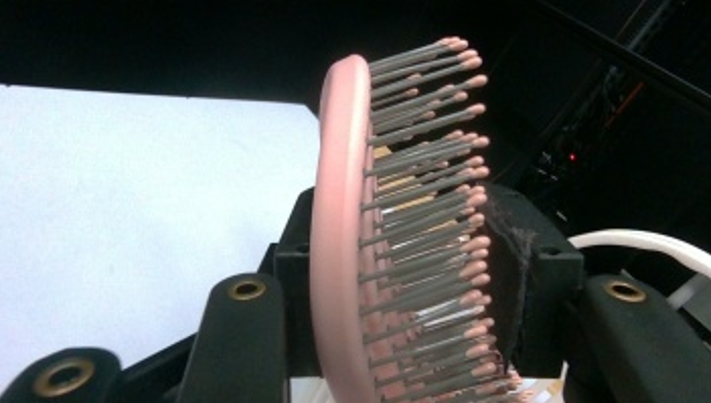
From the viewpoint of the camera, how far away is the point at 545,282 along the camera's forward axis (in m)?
0.076

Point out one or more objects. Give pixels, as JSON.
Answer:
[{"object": "pink hairbrush", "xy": [361, 258]}]

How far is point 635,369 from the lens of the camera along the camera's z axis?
5.5 cm

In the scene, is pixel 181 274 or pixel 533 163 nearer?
pixel 181 274

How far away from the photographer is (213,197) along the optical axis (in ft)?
0.982

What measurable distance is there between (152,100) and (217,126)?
0.054 meters

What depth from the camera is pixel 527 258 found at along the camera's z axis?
77 mm

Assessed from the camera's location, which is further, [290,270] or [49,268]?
[49,268]

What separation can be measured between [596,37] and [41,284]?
3.423 feet

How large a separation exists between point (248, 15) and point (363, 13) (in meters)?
0.321

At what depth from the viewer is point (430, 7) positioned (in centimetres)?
123.9

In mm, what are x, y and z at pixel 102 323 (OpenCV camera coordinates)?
(-117, 56, 206)

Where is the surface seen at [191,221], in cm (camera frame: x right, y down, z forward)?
(-10.2, 1.3, 27.6)

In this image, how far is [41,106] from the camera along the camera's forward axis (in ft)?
0.977

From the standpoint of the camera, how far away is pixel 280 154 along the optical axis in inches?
14.60

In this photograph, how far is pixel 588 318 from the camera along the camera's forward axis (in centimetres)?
6.8

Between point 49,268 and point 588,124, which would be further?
point 588,124

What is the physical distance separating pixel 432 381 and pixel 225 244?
0.704 ft
